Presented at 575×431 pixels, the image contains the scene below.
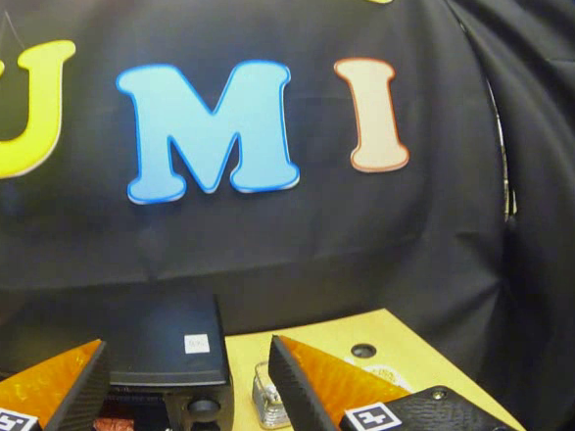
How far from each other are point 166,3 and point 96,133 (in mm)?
359

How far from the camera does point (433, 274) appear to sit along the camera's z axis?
2.497 ft

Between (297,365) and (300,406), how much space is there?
0.074 feet

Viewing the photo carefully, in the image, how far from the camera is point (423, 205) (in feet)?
2.409

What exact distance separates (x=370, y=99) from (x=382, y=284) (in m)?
0.479

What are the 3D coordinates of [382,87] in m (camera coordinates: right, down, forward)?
(0.247, -0.327, 0.662)

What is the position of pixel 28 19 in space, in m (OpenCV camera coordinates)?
(-0.497, -0.505, 0.366)

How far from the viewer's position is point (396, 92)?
2.217 feet

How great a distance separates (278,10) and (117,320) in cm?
75.8

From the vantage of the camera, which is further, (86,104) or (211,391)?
(86,104)

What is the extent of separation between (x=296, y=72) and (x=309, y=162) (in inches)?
8.36

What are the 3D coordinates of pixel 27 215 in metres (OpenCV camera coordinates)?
(-0.488, 0.001, 0.446)

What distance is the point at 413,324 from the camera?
2.505 ft

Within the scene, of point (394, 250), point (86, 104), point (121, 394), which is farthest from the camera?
point (394, 250)

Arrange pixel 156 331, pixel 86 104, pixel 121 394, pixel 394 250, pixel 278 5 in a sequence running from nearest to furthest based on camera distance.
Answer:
pixel 121 394
pixel 156 331
pixel 86 104
pixel 278 5
pixel 394 250

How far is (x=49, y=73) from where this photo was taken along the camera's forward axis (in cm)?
41.4

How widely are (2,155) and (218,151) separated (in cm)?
43.6

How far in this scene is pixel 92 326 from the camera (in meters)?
0.349

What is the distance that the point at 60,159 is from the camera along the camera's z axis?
45.7 cm

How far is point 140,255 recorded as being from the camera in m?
0.540

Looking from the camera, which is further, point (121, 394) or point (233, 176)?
point (233, 176)

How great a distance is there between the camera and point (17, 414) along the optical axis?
1.84 inches

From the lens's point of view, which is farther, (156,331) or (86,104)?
(86,104)
